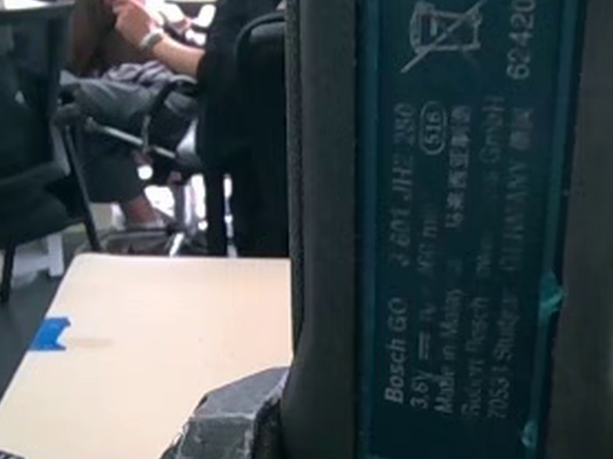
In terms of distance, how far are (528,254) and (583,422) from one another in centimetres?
1.4

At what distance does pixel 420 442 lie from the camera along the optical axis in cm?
6.7

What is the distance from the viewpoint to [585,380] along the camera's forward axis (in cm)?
6.3

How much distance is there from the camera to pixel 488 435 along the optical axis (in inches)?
2.55

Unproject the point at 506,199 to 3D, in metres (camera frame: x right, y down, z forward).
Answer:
(0.014, -0.002, 0.061)

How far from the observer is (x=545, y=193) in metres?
0.060

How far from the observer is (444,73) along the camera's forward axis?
0.198 feet

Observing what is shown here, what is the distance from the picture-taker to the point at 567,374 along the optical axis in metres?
0.063

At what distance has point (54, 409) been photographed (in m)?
0.467

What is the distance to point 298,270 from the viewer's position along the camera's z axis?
0.071 metres

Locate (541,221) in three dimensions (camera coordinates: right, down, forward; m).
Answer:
(0.017, -0.001, 0.060)

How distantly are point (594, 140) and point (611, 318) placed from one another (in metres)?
0.013

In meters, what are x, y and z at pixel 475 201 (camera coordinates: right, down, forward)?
(0.012, -0.002, 0.061)

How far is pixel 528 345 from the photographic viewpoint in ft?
0.204
